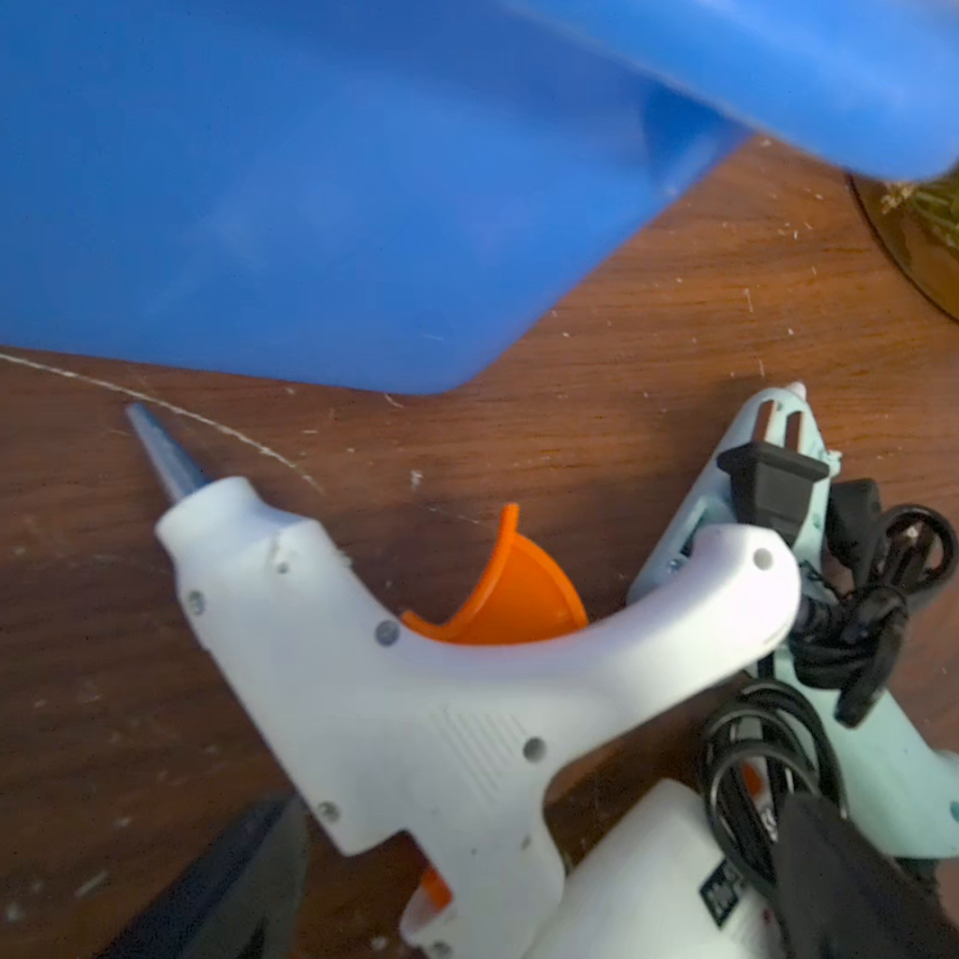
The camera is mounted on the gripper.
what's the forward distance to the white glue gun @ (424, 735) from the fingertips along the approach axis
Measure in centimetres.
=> Roughly 1.4 centimetres.
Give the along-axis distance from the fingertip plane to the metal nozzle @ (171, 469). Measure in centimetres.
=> Something like 4.1 centimetres.
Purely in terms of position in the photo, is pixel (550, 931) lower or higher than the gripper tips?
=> Pixel (550, 931) is lower in the photo.
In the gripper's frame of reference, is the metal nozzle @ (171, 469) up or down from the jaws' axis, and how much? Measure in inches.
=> You'd move 1.3 inches up.
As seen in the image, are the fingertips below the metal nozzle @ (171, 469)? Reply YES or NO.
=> YES.
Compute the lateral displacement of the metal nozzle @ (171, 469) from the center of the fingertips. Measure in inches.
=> 2.7 inches to the left.
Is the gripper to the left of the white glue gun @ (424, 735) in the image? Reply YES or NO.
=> NO
